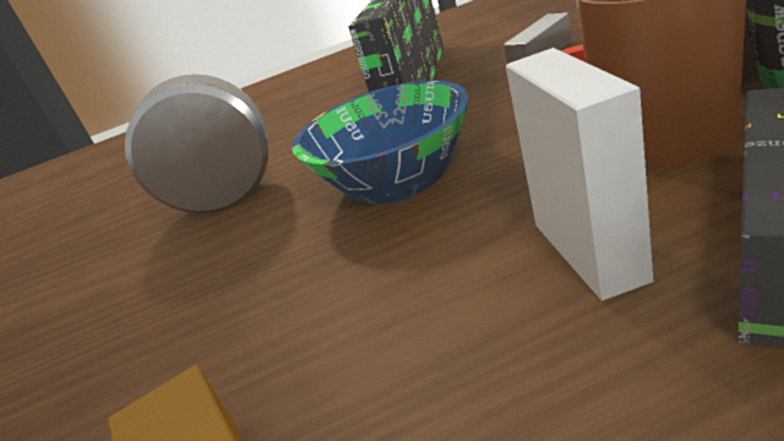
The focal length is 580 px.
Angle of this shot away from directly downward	60°
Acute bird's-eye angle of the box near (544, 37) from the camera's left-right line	47°
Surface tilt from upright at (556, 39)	0°
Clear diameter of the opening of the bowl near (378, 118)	9.6 centimetres
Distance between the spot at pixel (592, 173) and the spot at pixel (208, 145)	24.7 centimetres
